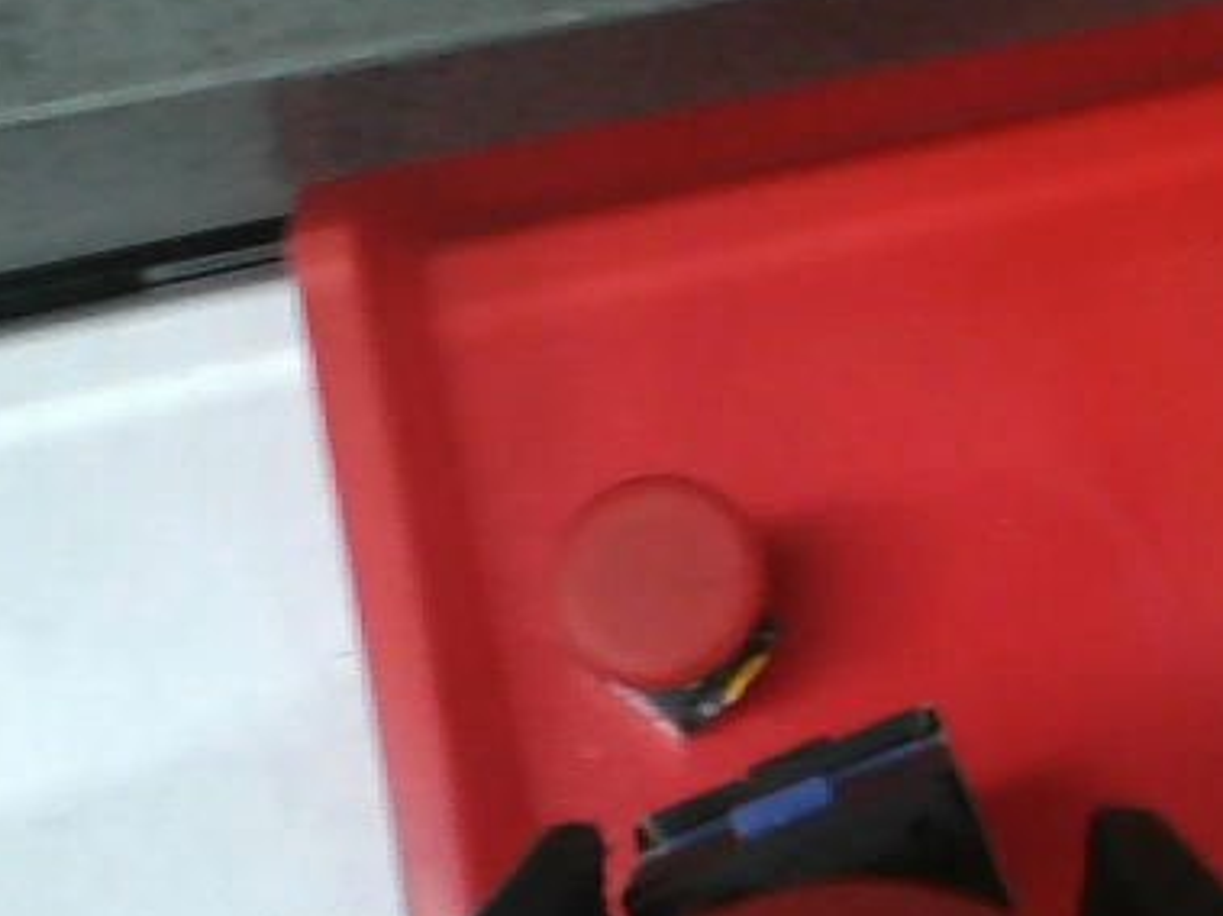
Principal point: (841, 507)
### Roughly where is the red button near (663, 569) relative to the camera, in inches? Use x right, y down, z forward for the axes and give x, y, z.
-1.2, 0.4, 11.0

